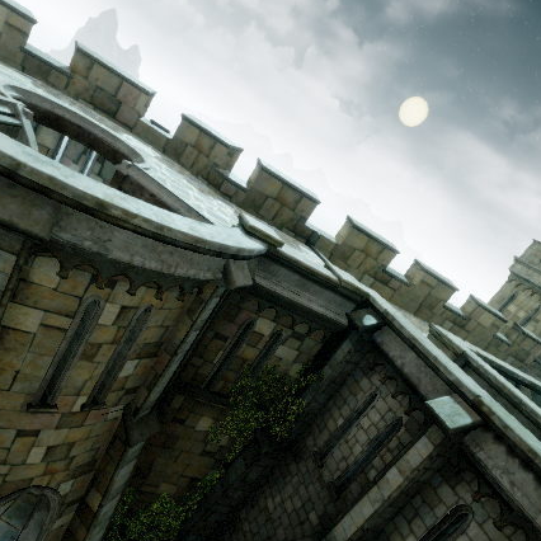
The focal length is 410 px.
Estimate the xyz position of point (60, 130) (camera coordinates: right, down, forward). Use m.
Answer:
(-5.58, -3.69, 10.67)

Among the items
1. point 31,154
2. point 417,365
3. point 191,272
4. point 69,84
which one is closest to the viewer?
point 31,154

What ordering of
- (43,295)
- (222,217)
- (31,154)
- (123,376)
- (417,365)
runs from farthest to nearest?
(222,217), (417,365), (123,376), (43,295), (31,154)

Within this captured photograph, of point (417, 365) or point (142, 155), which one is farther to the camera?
point (142, 155)

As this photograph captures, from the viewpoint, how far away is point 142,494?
11592mm

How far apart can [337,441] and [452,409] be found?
3.78 metres

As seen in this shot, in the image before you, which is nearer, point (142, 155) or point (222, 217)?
point (222, 217)

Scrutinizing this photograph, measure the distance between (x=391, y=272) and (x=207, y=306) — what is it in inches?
381

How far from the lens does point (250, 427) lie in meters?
11.9

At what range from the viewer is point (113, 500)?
961 cm

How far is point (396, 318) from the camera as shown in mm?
10134

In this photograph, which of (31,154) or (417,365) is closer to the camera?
(31,154)

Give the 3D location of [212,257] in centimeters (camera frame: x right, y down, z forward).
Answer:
(-107, -23, 736)

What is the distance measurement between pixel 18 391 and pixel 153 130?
9.72 metres

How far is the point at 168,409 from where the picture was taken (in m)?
10.9

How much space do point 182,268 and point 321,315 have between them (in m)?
4.92

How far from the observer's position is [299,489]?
10.6 m

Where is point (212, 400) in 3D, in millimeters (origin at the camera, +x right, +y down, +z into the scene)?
(-1655, 3689, 11156)

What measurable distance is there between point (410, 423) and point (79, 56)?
1376 centimetres

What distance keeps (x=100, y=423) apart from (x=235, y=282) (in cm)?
434

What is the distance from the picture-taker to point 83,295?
20.9 ft

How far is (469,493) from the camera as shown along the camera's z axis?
7.42 meters

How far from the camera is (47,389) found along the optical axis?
23.7 feet
